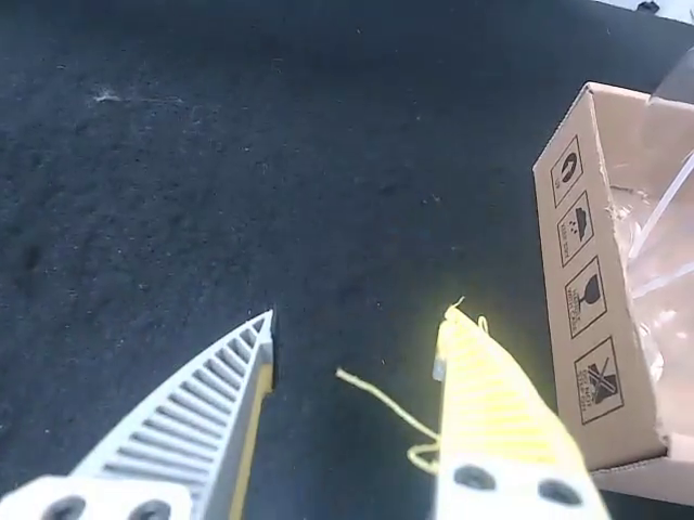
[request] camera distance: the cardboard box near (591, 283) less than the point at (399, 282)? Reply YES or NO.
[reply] YES
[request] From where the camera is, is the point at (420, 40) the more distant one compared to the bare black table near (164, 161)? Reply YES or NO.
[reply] YES
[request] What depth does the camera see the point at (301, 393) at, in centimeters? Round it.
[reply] I'd say 17 centimeters.
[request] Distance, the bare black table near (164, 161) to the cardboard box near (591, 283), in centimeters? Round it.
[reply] It's about 18 centimeters.
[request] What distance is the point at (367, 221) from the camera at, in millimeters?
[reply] Roughly 218 millimeters.
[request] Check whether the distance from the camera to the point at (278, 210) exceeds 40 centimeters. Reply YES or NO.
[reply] NO
